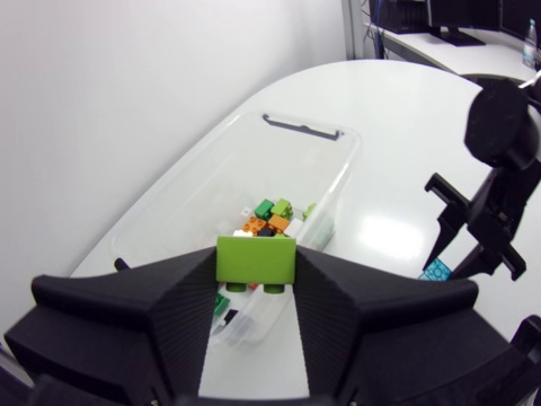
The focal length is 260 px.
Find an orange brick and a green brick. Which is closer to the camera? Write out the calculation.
Orange brick: pixel (278, 223), depth ≈ 39.4 cm
Green brick: pixel (256, 258), depth ≈ 9.3 cm
Comparison: 9.3 < 39.4
Closer: green brick
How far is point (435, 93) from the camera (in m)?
0.594
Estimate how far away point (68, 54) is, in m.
0.343
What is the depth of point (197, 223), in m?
0.349
